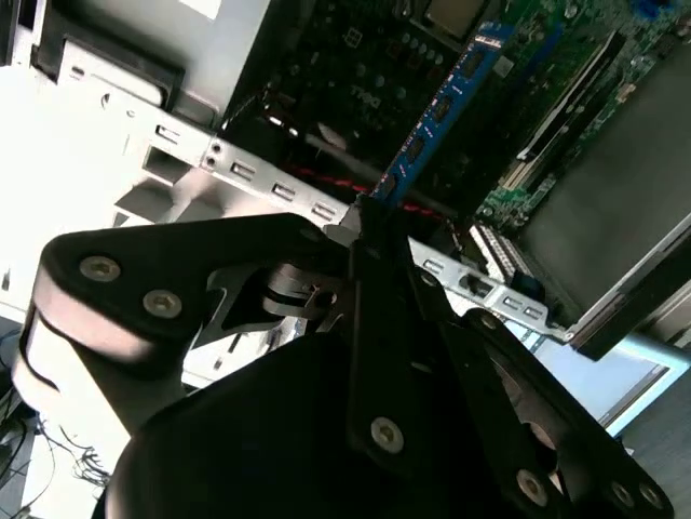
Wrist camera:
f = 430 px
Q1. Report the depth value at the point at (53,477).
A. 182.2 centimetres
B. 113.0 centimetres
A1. A. 182.2 centimetres

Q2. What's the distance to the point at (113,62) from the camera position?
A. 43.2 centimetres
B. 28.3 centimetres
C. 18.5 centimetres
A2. C. 18.5 centimetres

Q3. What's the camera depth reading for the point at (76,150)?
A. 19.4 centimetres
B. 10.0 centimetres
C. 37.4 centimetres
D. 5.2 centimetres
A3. C. 37.4 centimetres

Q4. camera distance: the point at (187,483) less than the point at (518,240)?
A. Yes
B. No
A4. A. Yes

